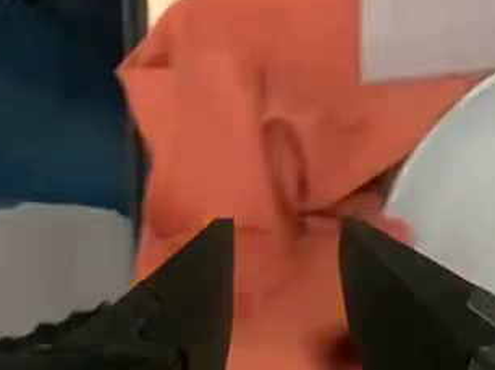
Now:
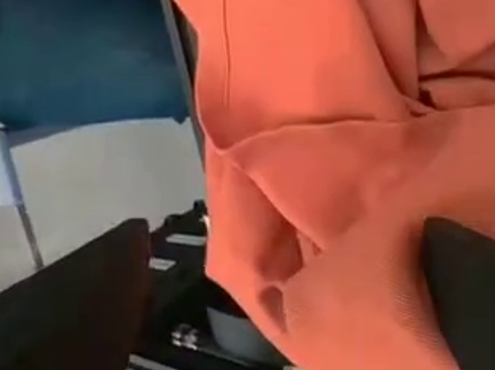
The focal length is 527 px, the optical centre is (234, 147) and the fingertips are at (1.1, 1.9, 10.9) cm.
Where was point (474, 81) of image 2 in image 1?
[331, 221]
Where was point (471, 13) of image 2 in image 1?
[331, 179]
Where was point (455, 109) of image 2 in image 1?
[320, 236]
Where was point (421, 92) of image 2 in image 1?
[299, 223]
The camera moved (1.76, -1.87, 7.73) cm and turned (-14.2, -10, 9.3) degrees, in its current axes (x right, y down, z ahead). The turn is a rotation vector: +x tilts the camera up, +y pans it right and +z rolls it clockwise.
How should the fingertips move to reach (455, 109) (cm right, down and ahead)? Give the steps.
Match in image 1: (320, 236)
Lens distortion: small
Corrected for the turn = (320, 236) rotated by (14.2, 10, -9.3) degrees = (420, 82)
Disparity in x = 420 - 455 = -35 px
Pixels from centre = 420 - 234 = 186 px
Depth = (focal length × move right - pixels from centre × move ahead) / disparity = (527 × 1.76 - 186 × 7.73) / (-35) = (927.52 - 1437.78) / (-35) = -510.26 / (-35) = 14.6 cm
Right of the camera = (x - centre x) × depth / focal length = (455 - 234) × 14.6 / 527 = 6.1 cm
Down from the camera = (y - centre y) × depth / focal length = (109 - 147) × 14.6 / 527 = -1.1 cm
From the fingertips = (right, down, depth) - fingertips = (6.1, -1.1, 14.6) - (1.1, 1.9, 10.9) = (5.0, -3.0, 3.7) cm
Would the fingertips close on that exact spot? no
